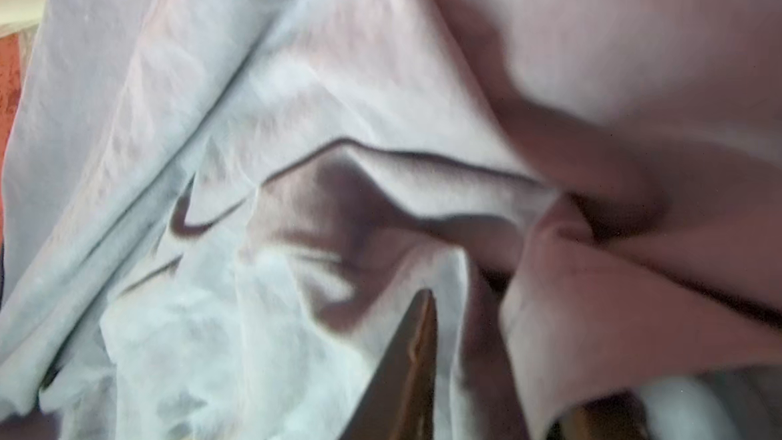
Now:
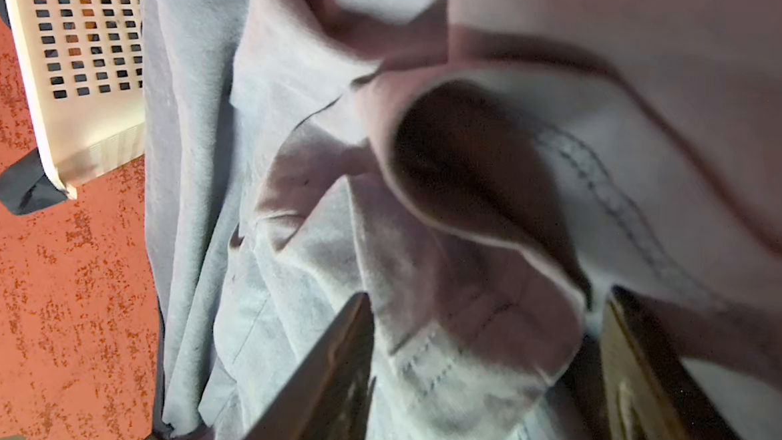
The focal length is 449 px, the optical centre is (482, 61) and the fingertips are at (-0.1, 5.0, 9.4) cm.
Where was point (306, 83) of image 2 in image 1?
[387, 119]
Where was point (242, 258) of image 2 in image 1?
[196, 253]
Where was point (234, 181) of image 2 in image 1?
[190, 148]
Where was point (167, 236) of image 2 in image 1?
[38, 176]
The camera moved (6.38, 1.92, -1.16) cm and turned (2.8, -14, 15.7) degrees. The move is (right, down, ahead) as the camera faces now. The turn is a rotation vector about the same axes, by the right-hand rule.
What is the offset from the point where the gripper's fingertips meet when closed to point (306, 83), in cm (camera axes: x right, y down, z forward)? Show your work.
Same point in image 1: (387, 119)
Lens distortion: small
With the camera's turn undone = (387, 119) rotated by (-2.8, 14, -15.7) degrees = (518, 149)
Parallax in x = 518 − 306 = 212 px
Pixels from centre = 518 − 482 = 36 px
Depth = (focal length × move right − pixels from centre × move ahead) ÷ parallax = (449 × 6.38 − 36 × (-1.16)) ÷ 212 = (2864.62 − (-41.76)) ÷ 212 = 2906.38 ÷ 212 = 13.7 cm
Right of the camera = (x − centre x) × depth ÷ focal length = (306 − 482) × 13.7 ÷ 449 = -5.4 cm
Down from the camera = (y − centre y) × depth ÷ focal length = (83 − 61) × 13.7 ÷ 449 = 0.7 cm
Offset = (right, down, depth) − fingertips = (-5.4, 0.7, 13.7) − (-0.1, 5.0, 9.4) = (-5.3, -4.3, 4.3) cm
Between the fingers? no
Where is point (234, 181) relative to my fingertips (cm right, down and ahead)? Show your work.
Same point in image 1: (190, 148)
Lens distortion: small
With the camera's turn undone = (190, 148) rotated by (-2.8, 14, -15.7) degrees = (356, 215)
Parallax in x = 356 − 234 = 122 px
Pixels from centre = 356 − 482 = -126 px
Depth = (focal length × move right − pixels from centre × move ahead) ÷ parallax = (449 × 6.38 − (-126) × (-1.16)) ÷ 122 = (2864.62 − 146.16) ÷ 122 = 2718.46 ÷ 122 = 22.3 cm
Right of the camera ≈ -12.3 cm
Down from the camera ≈ 5.6 cm
Offset = (right, down, depth) − fingertips = (-12.3, 5.6, 22.3) − (-0.1, 5.0, 9.4) = (-12.2, 0.6, 12.9) cm
Between the fingers? no
